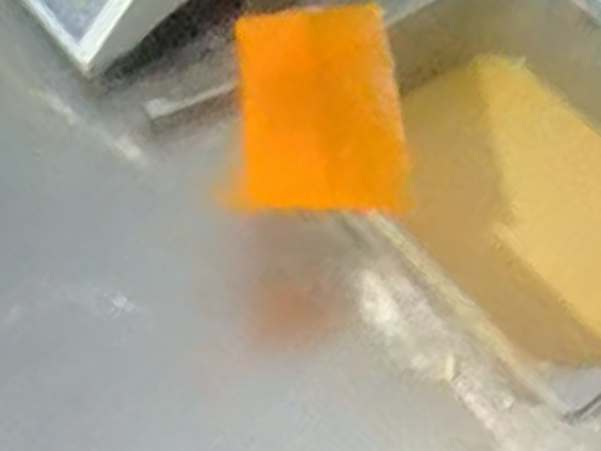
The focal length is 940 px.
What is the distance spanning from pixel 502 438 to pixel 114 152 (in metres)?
0.38

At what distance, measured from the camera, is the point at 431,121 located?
30.82 inches

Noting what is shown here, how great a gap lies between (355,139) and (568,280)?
0.21 metres

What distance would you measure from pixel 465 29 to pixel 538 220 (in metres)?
0.18

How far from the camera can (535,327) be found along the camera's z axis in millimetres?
718

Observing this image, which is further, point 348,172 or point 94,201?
point 94,201

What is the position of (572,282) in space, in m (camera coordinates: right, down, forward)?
(0.207, 0.044, 0.713)

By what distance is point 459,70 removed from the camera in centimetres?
78.3

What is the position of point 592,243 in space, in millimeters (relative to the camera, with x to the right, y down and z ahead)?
(220, 13, 708)

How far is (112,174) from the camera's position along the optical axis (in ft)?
2.52

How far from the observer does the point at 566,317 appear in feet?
2.34

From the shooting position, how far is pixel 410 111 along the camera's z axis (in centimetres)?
79.6

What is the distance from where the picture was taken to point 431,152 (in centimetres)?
77.6

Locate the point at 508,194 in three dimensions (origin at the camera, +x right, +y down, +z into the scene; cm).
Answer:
(16.3, -2.4, 73.5)

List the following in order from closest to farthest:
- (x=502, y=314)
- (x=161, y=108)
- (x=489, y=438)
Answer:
(x=489, y=438) < (x=502, y=314) < (x=161, y=108)

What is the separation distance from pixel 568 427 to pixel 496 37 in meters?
0.32

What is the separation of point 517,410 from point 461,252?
15.4 cm

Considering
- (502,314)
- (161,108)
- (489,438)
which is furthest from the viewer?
(161,108)

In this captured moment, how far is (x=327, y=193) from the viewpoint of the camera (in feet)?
2.17

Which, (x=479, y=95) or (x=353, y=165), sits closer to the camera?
(x=353, y=165)

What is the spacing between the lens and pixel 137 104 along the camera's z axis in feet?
2.63

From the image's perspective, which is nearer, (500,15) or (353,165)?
(353,165)
